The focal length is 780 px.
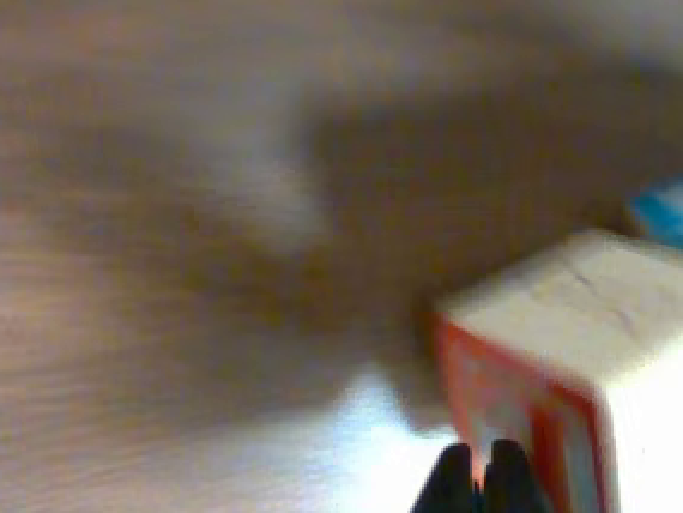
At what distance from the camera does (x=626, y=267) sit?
10.3 cm

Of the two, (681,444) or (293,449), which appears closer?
(681,444)

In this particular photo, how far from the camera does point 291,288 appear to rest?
0.098 m

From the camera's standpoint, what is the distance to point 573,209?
4.28 inches

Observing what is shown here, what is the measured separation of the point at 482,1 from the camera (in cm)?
9.3

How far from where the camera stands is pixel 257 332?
0.322 feet

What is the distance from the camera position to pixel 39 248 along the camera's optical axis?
0.283 ft

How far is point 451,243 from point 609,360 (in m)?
0.028

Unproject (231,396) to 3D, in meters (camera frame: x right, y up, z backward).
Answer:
(-0.013, -0.017, -0.100)

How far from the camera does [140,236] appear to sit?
0.089 meters

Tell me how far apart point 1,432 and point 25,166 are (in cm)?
2.9

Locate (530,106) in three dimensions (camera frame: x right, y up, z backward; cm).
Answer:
(2.5, 2.0, -10.1)

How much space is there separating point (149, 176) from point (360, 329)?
3.3 cm

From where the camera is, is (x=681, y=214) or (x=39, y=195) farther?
(x=681, y=214)

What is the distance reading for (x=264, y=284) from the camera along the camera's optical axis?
0.096 metres

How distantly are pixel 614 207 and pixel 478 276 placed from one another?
2.4 cm

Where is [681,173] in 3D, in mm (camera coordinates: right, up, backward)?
(53, 13, -114)

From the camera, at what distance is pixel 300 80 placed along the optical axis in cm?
8.9

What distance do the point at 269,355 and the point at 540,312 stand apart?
0.034m
